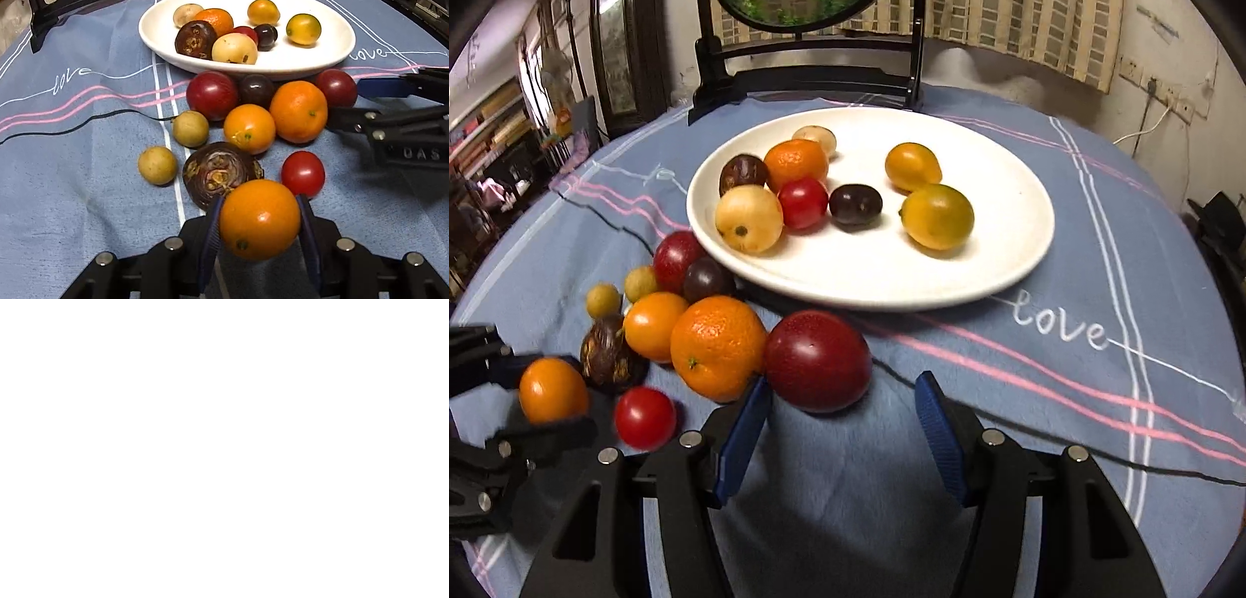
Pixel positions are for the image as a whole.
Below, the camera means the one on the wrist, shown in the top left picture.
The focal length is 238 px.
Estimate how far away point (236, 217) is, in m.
0.093
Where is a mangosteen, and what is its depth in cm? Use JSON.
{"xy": [220, 173], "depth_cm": 13.1}
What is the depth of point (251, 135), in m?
0.149
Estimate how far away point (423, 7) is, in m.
0.825
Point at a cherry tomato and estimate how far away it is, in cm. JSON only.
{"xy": [302, 173], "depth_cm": 13.8}
